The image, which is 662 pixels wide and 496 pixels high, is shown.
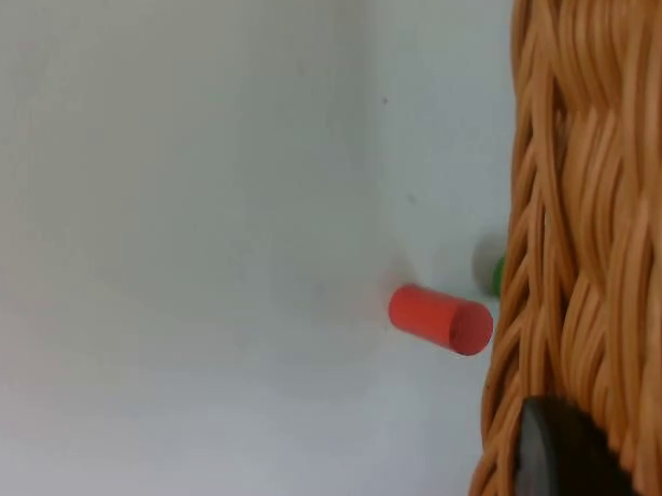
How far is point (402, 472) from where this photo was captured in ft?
1.355

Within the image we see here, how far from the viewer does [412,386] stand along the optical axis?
1.352ft

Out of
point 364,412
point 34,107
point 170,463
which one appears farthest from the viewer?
point 364,412

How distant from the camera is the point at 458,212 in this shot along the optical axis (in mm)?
418

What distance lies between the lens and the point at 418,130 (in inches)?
15.76

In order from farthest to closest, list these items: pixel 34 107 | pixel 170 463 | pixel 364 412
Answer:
1. pixel 364 412
2. pixel 170 463
3. pixel 34 107

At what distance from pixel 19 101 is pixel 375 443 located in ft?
0.884

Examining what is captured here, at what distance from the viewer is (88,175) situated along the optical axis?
1.046 feet

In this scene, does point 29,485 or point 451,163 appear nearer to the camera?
point 29,485

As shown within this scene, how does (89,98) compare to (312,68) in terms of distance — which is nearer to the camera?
(89,98)

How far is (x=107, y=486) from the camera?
332 mm

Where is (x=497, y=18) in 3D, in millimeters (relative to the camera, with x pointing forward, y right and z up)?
(420, 105, 144)

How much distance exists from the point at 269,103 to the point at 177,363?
14.6cm

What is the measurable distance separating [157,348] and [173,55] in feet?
0.485

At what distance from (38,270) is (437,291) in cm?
22.9

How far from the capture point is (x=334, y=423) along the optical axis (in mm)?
389

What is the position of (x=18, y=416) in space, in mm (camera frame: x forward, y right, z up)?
(312, -147, -79)

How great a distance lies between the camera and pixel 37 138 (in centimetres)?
30.8

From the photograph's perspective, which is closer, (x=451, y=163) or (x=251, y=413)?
(x=251, y=413)

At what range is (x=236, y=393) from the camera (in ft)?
1.180

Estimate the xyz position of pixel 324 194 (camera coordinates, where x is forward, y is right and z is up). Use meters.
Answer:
(0.375, -0.004, 0.031)

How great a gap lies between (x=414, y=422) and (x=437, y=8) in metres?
0.254

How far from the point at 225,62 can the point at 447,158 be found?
5.85 inches
